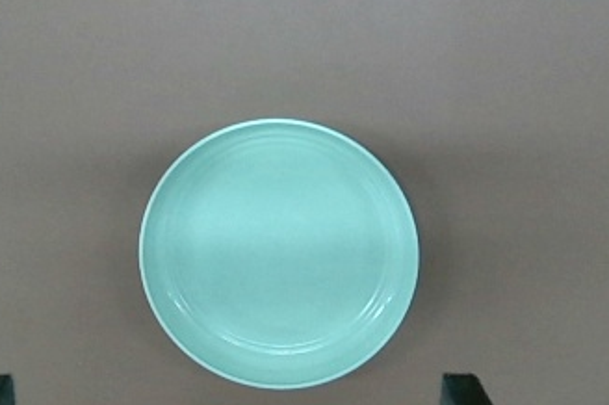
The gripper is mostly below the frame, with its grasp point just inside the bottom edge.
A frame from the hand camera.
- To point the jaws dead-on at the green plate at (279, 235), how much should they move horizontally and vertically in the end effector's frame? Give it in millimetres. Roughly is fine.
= right: 13 and down: 54
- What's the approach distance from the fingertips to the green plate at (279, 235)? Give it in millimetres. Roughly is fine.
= 355
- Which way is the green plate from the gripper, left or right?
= right
